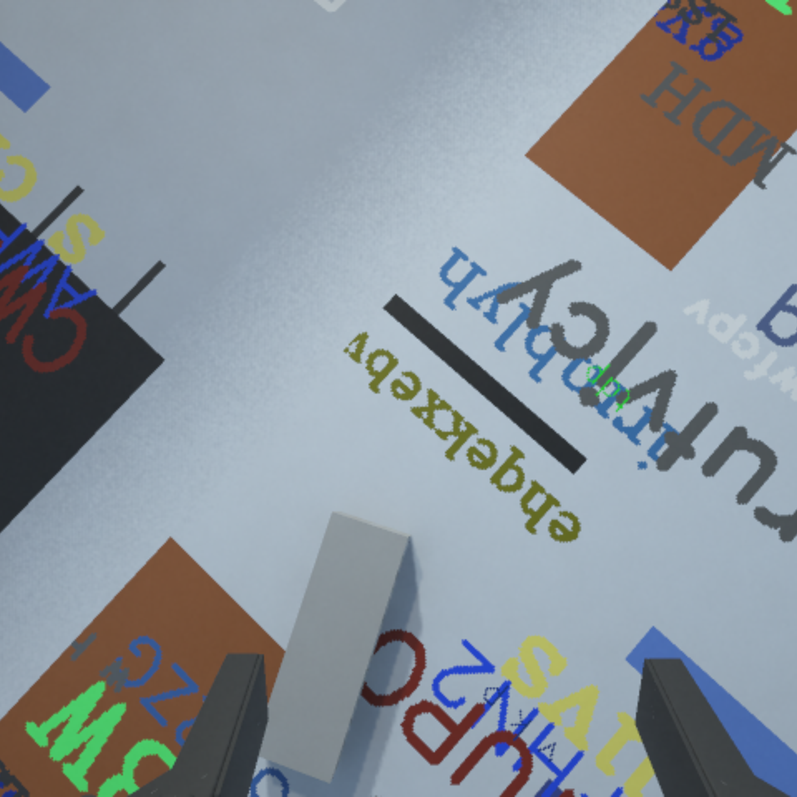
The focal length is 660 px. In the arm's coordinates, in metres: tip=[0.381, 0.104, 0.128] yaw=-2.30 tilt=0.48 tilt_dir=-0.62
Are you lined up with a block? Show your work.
Block: pixel (332, 645)
Going straight down, the gripper lands at: (451, 627)
Gap right in the picture ≈ -0.038 m
Gap up in the picture ≈ -0.004 m
Picture right, in the arm's axes = (cos(yaw), sin(yaw)) = (cos(-2.30), sin(-2.30)) = (-0.666, -0.746)
Picture up, in the arm's axes = (-sin(yaw), cos(yaw)) = (0.746, -0.666)
Move = gap right × picture right + gap up × picture up = -0.038 × (-0.666, -0.746) + (-0.004) × (0.746, -0.666) = (0.022, 0.031) m
Goal = tip + move = (0.381, 0.104) + (0.022, 0.031) = (0.403, 0.135) m
Distance to move = √(0.022² + 0.031²) = 0.038 m
Lined up (within 0.02 m)? 0.038 ≥ 0.02, so no
